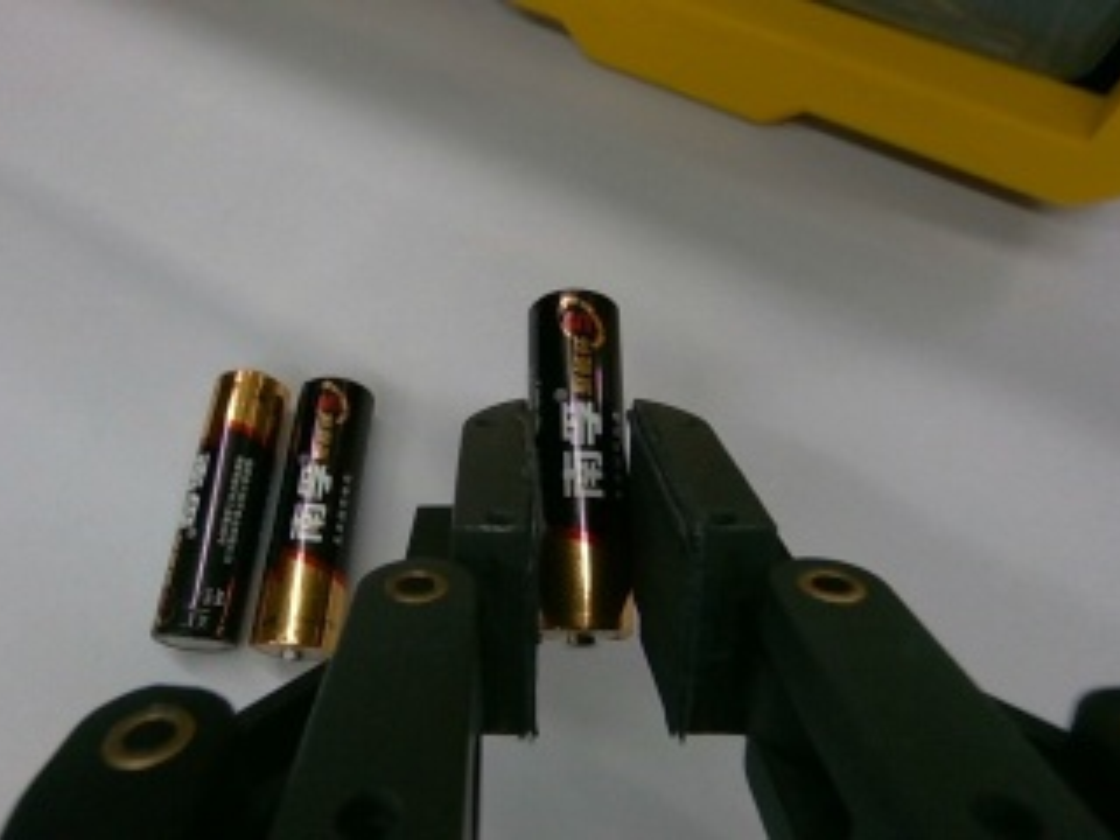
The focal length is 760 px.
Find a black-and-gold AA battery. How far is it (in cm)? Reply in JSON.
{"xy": [201, 603], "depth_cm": 12.3}
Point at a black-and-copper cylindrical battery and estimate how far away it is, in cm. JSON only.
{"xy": [302, 579], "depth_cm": 12.4}
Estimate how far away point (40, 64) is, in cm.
19.9
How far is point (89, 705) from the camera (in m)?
0.126
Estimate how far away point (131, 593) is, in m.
0.134
